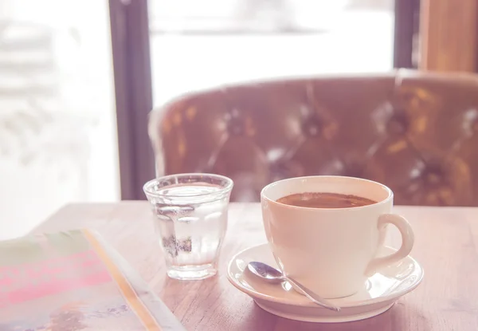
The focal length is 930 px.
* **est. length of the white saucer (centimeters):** 13.7
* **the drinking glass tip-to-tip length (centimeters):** 8.9
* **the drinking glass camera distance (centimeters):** 78.6
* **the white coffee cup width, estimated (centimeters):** 8.9
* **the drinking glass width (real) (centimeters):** 6.1
